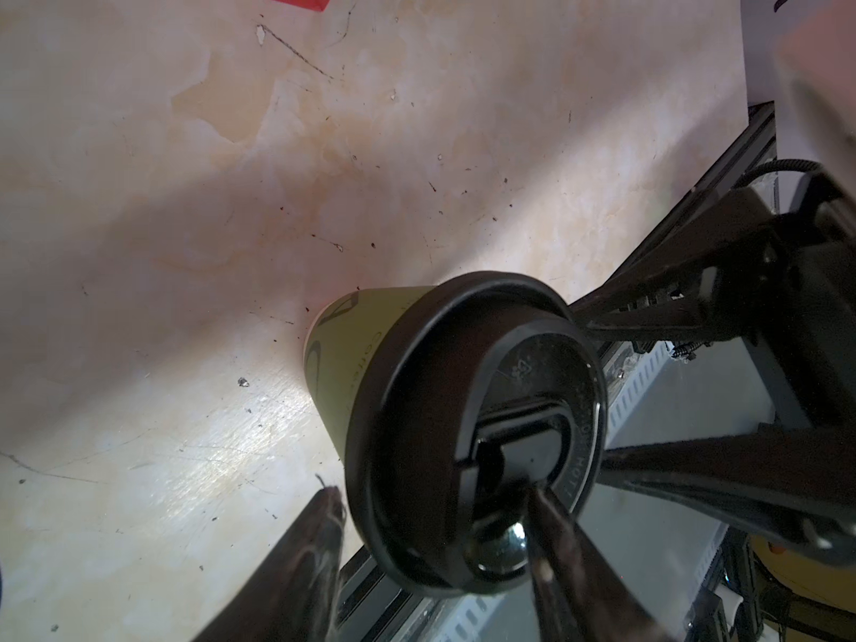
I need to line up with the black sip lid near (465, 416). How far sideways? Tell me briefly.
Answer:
Looks like 9mm to the right.
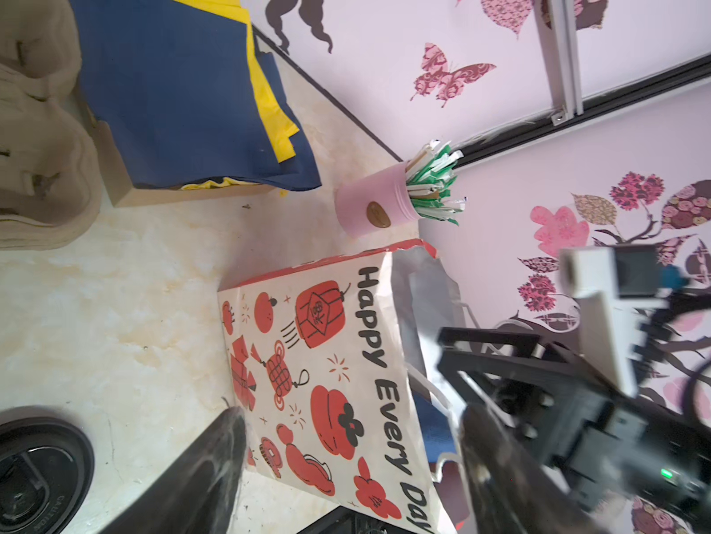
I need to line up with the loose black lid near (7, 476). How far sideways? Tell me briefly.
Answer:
Looks like 236mm to the left.
